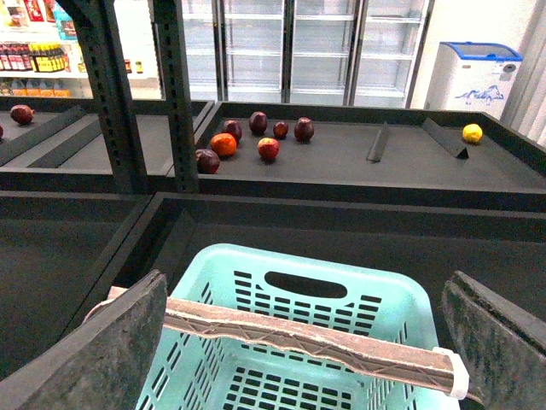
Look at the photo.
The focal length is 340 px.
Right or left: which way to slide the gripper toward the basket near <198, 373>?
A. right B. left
B. left
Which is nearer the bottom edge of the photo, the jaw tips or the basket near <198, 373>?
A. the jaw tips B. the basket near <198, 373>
B. the basket near <198, 373>
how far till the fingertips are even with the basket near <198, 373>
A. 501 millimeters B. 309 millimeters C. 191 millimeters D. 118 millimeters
C. 191 millimeters
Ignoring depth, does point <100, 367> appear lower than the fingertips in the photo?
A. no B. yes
B. yes
